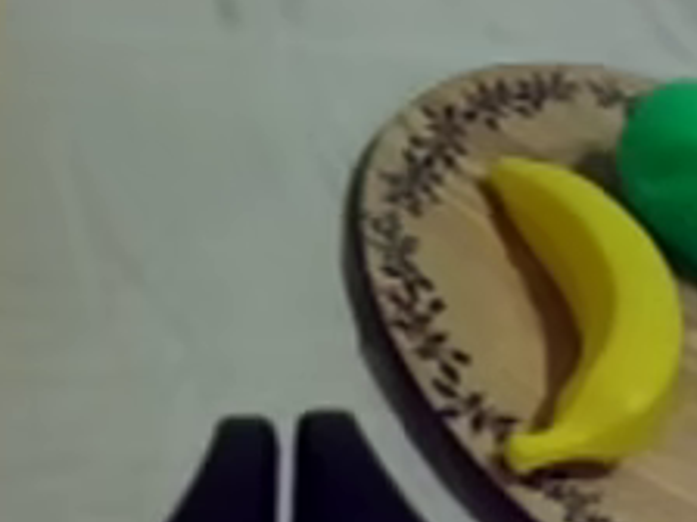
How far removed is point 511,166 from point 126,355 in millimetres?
181

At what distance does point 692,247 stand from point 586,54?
16.4 cm

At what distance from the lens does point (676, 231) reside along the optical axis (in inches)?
19.18

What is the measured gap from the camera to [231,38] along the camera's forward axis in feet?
1.69

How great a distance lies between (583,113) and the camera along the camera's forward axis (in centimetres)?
54.9

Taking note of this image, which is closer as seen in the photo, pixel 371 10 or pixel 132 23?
pixel 132 23

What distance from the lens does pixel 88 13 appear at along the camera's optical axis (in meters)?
0.50

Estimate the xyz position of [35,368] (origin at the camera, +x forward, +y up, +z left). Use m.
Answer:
(0.353, -0.033, 0.093)

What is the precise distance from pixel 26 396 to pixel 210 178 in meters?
0.13

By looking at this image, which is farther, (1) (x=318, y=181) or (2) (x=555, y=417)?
(1) (x=318, y=181)

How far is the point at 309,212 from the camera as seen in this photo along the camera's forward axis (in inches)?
17.63

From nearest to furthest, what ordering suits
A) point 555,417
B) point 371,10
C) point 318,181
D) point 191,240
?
point 555,417 < point 191,240 < point 318,181 < point 371,10

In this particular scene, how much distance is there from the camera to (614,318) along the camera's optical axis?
40.2 cm

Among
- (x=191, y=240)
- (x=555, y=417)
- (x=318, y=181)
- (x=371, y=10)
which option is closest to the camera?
(x=555, y=417)

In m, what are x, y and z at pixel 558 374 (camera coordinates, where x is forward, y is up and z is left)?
(0.424, -0.040, -0.075)

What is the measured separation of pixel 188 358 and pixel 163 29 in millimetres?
185

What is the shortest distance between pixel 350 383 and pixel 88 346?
8.6 centimetres

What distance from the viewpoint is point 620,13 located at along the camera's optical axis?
0.67m

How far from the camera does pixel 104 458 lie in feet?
1.11

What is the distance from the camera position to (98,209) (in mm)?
413

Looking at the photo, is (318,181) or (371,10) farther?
(371,10)

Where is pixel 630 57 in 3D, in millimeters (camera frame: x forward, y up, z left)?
(630, 108, -152)

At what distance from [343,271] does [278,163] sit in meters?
0.06
